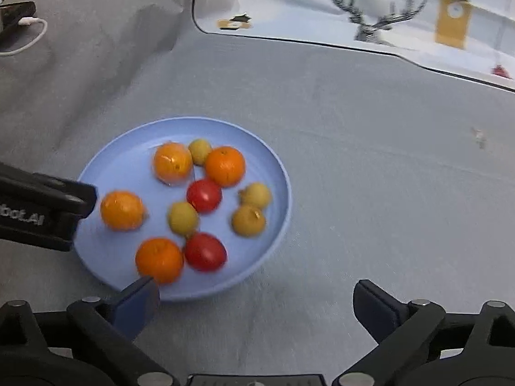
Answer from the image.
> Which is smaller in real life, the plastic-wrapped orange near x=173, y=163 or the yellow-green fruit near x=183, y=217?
the yellow-green fruit
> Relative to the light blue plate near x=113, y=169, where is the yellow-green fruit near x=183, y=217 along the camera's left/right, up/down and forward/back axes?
right: 8.0 cm; down: 4.6 cm; back: 3.6 cm
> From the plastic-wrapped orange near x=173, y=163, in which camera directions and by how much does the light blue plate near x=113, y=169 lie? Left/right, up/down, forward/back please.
left: 6.6 cm; down: 0.2 cm; forward: 1.6 cm
